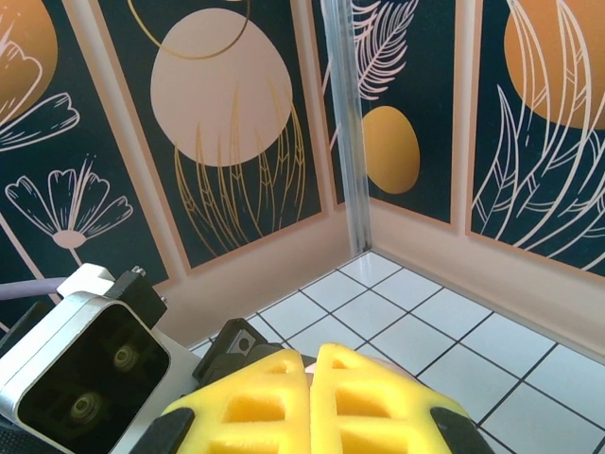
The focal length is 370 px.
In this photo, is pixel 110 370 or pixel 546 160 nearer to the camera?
pixel 110 370

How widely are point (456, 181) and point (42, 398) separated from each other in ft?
2.12

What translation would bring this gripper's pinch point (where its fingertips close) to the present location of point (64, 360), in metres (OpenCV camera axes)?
(-0.072, 0.004, 0.015)

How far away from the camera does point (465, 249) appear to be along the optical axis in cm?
67.7

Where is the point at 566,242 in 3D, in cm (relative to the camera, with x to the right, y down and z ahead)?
(37.4, 1.6, 52.3)

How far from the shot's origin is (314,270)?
863 mm

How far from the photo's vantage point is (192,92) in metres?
0.61

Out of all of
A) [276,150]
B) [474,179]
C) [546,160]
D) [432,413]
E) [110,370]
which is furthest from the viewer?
[276,150]

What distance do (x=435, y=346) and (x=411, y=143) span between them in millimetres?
360

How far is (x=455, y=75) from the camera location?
0.57 metres

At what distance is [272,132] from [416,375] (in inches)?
19.17

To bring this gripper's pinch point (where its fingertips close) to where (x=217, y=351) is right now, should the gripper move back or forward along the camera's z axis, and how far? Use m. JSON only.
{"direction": "forward", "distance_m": 0.083}

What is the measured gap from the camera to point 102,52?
0.52 meters

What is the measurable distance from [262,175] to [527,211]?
0.46 meters

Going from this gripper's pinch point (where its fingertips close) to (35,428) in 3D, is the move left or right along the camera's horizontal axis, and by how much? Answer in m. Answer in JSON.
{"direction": "left", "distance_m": 0.076}

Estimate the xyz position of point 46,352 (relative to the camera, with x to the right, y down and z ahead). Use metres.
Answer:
(-0.075, 0.036, 0.109)

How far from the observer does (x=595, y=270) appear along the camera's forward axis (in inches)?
19.85

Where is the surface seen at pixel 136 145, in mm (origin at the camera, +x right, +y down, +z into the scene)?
(-262, -136, 588)

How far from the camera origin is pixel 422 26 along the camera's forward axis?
1.908 feet

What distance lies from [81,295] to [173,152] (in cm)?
53.7

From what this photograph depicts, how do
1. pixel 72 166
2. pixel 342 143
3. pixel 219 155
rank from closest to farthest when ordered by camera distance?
pixel 72 166
pixel 219 155
pixel 342 143

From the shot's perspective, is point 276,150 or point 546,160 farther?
point 276,150

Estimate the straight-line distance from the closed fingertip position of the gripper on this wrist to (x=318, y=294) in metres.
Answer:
0.66

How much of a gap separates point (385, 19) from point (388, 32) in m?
0.02

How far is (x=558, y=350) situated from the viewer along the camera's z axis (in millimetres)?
539

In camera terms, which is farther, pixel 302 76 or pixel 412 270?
pixel 412 270

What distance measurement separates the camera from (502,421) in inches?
18.19
